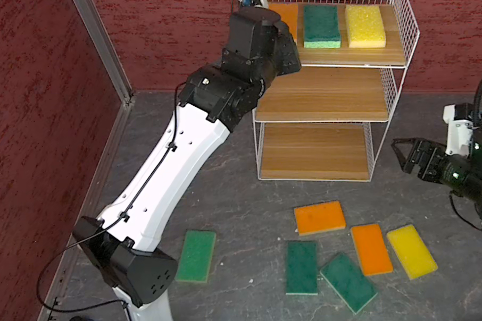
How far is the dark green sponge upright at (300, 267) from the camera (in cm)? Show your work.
Edges: (300, 238), (300, 296)
True size ~ 12.5 cm
Size in pixels = 296 - 238 = 58 px
Focal length ~ 390 px
Distance from the camera = focal length * true size / size in pixels = 390 * 12.5 / 58 = 84.1 cm
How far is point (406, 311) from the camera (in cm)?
83.0
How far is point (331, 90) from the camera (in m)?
0.88
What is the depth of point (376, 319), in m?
0.82
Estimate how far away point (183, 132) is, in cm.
47.8
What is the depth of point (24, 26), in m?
0.81
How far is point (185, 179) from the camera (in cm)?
48.6
